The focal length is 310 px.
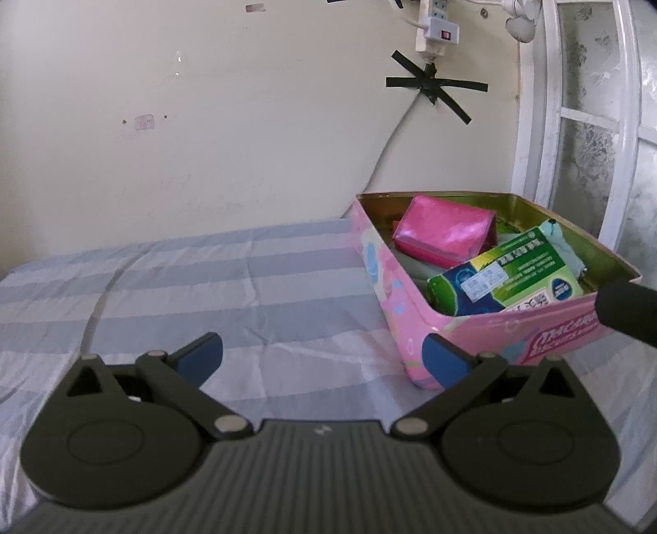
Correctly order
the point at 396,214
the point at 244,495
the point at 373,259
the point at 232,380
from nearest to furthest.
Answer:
the point at 244,495
the point at 232,380
the point at 373,259
the point at 396,214

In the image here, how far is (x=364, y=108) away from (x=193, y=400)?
51.3 centimetres

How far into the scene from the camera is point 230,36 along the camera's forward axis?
36.7 cm

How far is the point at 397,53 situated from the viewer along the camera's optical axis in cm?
41.5

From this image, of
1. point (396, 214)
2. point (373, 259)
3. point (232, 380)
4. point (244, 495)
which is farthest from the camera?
point (396, 214)

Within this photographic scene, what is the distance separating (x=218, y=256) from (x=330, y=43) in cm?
39.0

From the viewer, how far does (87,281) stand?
362mm

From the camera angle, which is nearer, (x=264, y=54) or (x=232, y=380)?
(x=232, y=380)

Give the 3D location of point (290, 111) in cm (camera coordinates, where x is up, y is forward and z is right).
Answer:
(25.4, 44.8, -5.7)

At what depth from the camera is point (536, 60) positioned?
0.395 meters

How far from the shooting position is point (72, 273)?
38.5 cm

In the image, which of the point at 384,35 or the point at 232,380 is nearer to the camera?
the point at 232,380

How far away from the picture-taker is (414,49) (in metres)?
0.419

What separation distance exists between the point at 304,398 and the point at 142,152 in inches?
18.57

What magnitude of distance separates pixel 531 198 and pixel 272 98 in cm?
57.4

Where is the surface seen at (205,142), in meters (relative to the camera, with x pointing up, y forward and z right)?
(0.208, 0.446, -0.199)

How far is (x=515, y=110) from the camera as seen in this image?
489 mm

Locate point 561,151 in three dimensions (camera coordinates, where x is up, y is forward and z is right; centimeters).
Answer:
(24.8, 46.5, 50.4)

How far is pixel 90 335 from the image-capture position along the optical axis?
26.5 cm

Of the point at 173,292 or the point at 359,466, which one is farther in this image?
the point at 173,292

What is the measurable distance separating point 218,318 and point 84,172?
427 mm

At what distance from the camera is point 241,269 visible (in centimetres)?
39.5

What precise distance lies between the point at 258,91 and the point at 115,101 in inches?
10.27
